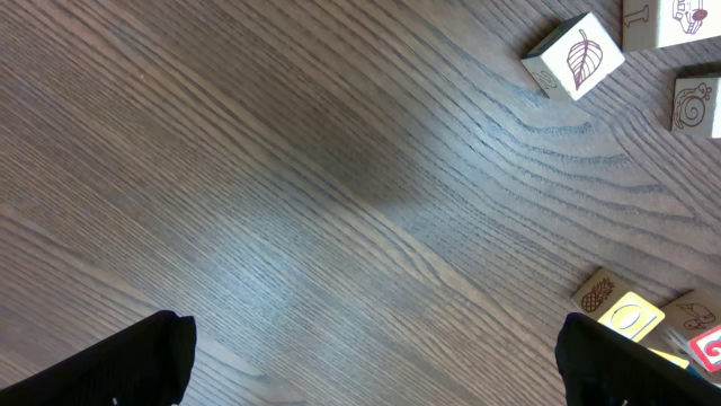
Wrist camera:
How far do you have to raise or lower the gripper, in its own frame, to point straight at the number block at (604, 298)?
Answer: It's 7.9 cm down.
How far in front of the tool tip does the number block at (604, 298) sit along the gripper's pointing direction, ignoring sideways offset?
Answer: Looks like 10.6 cm.
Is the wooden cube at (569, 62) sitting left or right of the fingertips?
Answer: Confirmed: right.
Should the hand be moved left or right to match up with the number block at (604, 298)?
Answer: Going by the photo, right.
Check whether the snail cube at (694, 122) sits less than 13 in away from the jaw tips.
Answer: yes
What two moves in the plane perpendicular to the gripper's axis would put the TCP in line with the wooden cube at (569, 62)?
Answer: Go 10.2 cm right and 5.6 cm up.
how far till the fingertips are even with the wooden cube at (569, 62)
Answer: 12.0 cm.
